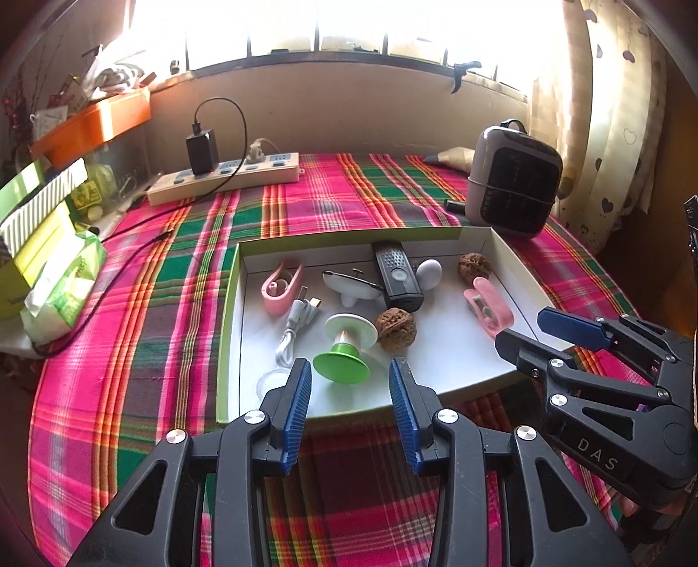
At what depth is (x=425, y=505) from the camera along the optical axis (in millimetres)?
111

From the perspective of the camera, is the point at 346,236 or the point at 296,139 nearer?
the point at 346,236

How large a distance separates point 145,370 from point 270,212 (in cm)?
21.8

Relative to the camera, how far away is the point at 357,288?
181 mm

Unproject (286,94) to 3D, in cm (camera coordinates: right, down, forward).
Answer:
(-12.5, -40.2, 41.5)

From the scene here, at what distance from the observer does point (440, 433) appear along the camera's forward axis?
0.232 ft

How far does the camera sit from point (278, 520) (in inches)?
4.03

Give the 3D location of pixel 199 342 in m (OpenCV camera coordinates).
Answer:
(-0.110, 0.034, 0.175)

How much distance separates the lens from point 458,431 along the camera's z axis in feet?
0.221

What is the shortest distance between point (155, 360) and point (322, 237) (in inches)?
6.51

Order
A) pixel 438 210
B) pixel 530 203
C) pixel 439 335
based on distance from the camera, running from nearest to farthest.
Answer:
pixel 439 335 < pixel 530 203 < pixel 438 210

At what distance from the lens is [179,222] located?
0.947 ft

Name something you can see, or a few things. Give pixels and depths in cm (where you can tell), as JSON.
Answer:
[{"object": "pink clip", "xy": [487, 308], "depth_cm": 19.2}, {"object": "tissue pack", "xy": [61, 284]}, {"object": "white cable", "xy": [297, 323]}, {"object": "power strip", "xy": [270, 174], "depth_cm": 34.5}, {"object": "shallow white box", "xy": [229, 314], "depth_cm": 15.9}]

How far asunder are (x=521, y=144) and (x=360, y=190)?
0.728 ft

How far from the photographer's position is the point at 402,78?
0.411m

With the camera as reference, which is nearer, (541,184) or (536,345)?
(536,345)

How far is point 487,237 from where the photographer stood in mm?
243

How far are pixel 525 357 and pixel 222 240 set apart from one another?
0.283 meters
